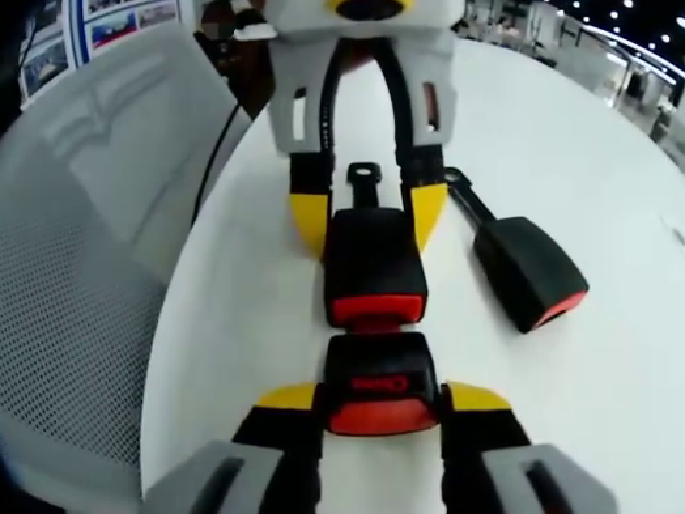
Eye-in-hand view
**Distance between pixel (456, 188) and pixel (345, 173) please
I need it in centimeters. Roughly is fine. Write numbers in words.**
Ten centimetres

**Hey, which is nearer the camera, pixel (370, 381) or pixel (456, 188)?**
Pixel (370, 381)

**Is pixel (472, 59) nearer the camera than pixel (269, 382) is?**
No

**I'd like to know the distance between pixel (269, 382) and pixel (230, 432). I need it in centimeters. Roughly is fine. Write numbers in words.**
Four centimetres

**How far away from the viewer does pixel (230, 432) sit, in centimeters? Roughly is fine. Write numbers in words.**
Eleven centimetres

